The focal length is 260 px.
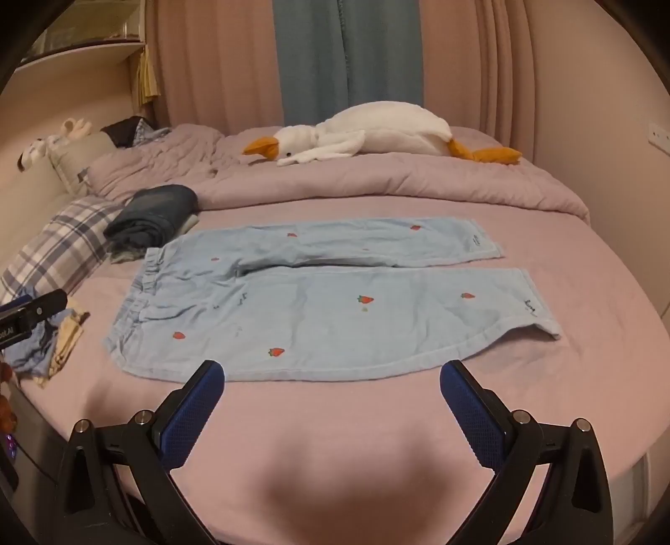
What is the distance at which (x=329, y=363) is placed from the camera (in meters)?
0.28

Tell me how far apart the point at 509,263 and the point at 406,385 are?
0.30 metres

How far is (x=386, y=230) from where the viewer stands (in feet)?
1.58

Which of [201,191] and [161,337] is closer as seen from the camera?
[161,337]

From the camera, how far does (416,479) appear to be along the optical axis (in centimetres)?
17.4

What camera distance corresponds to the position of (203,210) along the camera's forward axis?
66.7 centimetres

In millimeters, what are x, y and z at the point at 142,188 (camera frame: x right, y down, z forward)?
(-705, -366, 713)

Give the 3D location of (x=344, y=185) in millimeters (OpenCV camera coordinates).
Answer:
(26, -248, 598)

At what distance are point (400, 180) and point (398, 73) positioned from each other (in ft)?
3.02

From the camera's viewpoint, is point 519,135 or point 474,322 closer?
point 474,322

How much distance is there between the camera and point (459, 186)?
0.55 metres

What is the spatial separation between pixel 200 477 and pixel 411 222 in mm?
535

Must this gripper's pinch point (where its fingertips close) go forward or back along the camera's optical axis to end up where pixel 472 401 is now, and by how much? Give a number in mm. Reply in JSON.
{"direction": "back", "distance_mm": 49}

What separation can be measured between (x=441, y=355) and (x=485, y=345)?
0.192ft

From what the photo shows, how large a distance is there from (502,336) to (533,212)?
1.545ft

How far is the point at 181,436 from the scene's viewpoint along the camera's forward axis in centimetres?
6.7

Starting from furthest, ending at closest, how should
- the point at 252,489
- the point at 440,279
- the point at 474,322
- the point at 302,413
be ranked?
the point at 440,279 > the point at 474,322 > the point at 302,413 > the point at 252,489

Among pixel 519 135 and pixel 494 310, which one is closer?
pixel 494 310

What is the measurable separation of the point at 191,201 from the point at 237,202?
0.13m

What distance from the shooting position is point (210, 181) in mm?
643

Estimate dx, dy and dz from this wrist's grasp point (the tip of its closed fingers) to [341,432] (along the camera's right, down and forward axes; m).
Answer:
(0.006, 0.100, 0.089)

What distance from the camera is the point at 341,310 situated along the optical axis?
33.9 cm

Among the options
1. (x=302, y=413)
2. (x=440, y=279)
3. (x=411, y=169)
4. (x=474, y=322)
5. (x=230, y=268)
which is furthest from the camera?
(x=411, y=169)

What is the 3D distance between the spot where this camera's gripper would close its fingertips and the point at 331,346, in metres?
0.17

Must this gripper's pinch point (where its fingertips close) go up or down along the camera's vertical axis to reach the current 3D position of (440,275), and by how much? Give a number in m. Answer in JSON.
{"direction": "up", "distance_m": 0.055}

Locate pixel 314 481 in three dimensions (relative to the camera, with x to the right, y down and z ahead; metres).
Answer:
(-0.017, 0.171, 0.183)

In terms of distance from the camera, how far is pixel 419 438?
0.673 feet
